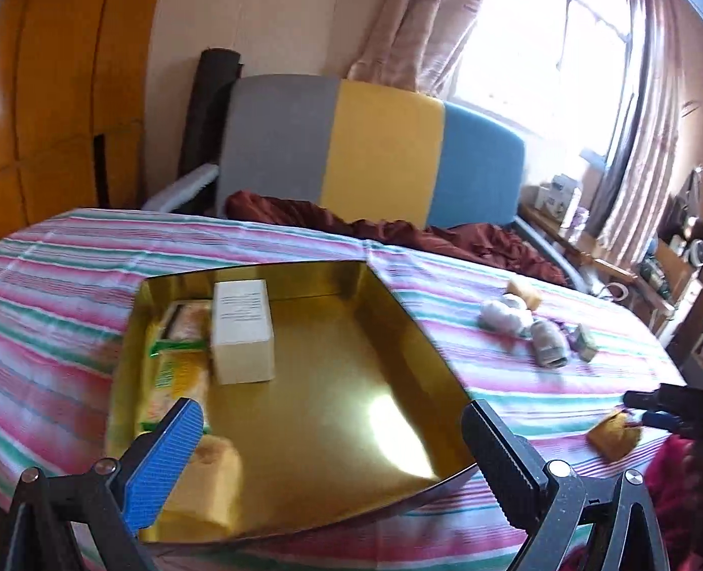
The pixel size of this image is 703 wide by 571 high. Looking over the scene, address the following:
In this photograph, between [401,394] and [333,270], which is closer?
[401,394]

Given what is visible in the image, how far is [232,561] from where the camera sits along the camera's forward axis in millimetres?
133

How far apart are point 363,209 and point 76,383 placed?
37.98 inches

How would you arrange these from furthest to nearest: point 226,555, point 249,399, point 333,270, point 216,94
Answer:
point 216,94 → point 333,270 → point 249,399 → point 226,555

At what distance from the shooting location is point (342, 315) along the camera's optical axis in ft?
1.233

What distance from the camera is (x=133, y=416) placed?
0.191m

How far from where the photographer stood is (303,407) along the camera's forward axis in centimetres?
25.8

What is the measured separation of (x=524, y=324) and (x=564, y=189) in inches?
46.74

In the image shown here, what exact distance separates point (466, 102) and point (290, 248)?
1.191m

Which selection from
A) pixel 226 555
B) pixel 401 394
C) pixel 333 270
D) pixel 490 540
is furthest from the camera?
pixel 333 270

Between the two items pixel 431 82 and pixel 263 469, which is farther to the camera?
pixel 431 82

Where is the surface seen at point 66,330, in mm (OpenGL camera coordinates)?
(-342, -46, -254)

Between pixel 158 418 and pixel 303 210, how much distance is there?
54.5 centimetres

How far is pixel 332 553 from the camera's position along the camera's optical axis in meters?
0.154

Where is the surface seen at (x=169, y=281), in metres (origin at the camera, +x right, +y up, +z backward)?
(-0.201, 0.008, -0.302)

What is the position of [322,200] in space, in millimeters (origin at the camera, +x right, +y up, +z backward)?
(-96, 292, -1029)

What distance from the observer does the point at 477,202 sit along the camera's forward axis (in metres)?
1.059

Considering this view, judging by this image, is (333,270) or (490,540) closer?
(490,540)

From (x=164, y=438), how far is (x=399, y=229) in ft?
1.863

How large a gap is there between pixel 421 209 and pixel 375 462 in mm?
956

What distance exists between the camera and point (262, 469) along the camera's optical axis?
0.200 metres

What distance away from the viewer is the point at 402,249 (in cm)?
56.9

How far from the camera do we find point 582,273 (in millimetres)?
1078
